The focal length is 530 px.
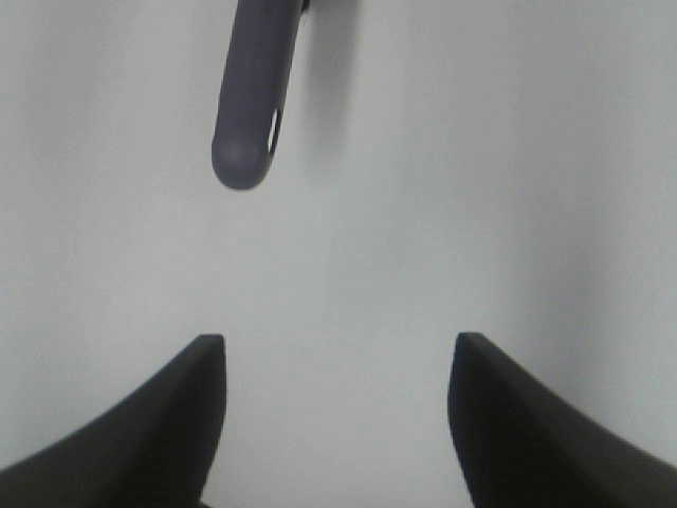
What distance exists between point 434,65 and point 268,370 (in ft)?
0.786

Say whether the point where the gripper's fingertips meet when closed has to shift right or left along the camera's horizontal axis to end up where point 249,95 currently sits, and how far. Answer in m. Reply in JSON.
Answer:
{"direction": "left", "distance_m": 0.038}

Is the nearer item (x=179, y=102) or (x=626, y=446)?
(x=626, y=446)

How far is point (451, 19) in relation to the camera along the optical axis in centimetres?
36.6

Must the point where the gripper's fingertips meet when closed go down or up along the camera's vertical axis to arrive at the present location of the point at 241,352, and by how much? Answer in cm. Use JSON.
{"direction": "down", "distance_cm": 4.9}

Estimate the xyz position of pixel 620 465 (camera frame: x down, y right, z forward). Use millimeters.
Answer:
(30, 37, 70)

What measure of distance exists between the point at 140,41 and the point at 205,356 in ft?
1.023

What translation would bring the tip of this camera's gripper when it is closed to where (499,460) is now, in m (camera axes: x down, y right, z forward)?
(0.008, 0.028, -0.027)

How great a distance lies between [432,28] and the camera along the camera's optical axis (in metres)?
0.365

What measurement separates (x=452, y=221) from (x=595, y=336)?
130mm

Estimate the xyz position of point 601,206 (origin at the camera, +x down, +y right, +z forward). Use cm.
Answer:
(-2.0, 18.5, 37.5)

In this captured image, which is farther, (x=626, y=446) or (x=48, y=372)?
(x=48, y=372)

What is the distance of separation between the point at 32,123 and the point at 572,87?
0.366 meters

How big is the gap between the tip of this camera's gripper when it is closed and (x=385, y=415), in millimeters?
269

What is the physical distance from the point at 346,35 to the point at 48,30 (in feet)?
0.641

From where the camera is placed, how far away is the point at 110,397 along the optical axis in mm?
358

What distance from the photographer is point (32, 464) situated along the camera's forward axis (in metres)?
0.069

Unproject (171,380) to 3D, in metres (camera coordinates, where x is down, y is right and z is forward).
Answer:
(0.025, -0.029, 0.093)

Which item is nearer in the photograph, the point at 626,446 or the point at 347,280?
the point at 626,446

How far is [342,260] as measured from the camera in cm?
36.6

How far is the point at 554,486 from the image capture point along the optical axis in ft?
0.238

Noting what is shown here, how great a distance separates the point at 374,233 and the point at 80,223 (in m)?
0.197

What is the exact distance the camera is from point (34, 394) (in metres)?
0.354

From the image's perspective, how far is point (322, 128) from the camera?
0.362 m

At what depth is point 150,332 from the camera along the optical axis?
0.359 meters
